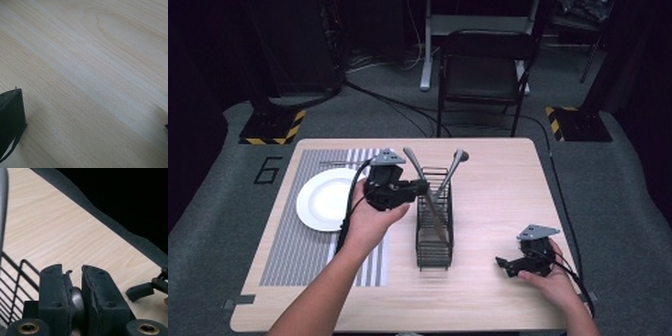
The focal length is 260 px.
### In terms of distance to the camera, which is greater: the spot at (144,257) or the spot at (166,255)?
spot at (166,255)

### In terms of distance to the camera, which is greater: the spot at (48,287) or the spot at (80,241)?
spot at (80,241)

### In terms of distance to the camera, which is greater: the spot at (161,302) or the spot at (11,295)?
spot at (161,302)

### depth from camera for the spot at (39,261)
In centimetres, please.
42.3

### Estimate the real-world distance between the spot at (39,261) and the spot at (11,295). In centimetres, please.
8.1

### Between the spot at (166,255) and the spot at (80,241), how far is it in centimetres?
94.3

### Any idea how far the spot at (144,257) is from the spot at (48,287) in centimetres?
44.1

